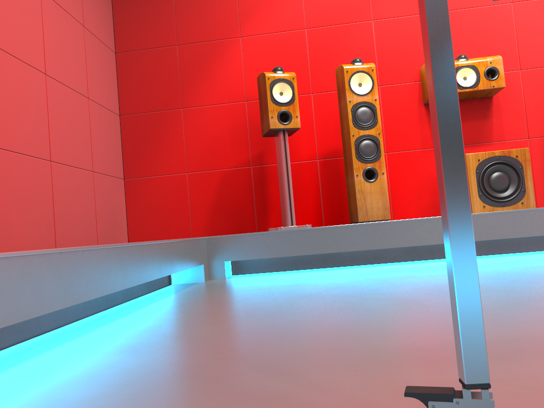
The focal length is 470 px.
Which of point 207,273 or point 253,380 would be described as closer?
point 253,380

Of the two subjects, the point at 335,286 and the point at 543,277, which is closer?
the point at 543,277

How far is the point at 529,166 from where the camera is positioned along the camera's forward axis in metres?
2.76

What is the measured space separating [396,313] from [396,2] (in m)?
2.92

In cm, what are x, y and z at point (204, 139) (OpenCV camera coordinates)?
(-51, -49, 359)

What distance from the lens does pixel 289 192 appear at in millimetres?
3011

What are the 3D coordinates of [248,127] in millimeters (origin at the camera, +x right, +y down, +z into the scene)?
(-175, -581, 3566)

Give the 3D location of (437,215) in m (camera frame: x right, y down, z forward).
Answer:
(1.19, 0.09, 3.39)

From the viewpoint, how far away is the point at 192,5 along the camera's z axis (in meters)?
3.66

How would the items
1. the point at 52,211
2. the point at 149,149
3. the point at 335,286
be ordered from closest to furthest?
the point at 335,286
the point at 52,211
the point at 149,149

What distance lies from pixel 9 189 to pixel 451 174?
7.54 feet

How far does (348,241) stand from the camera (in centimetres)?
267

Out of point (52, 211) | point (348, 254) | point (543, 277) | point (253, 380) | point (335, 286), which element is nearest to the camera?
point (253, 380)

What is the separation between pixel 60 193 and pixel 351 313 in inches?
80.5

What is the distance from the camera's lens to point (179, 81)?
3.64 m

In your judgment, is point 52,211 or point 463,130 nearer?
point 52,211

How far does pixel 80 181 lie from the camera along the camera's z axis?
2.96 m

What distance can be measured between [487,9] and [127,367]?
3.56m

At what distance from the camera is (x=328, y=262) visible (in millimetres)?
2871

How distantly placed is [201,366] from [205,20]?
10.7ft

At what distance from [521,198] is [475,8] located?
156 cm

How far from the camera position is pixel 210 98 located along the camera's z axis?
361cm

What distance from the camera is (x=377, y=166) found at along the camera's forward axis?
292cm
